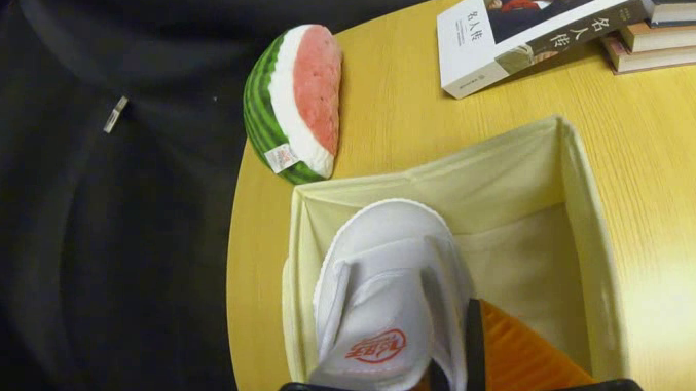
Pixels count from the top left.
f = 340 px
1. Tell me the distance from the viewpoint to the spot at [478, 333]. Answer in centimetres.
10.8
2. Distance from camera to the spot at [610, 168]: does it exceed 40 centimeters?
No.
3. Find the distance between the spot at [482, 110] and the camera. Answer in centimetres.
37.4
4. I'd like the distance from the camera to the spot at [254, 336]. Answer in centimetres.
49.4
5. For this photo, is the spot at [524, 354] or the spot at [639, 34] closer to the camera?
spot at [524, 354]
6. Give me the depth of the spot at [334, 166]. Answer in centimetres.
49.3
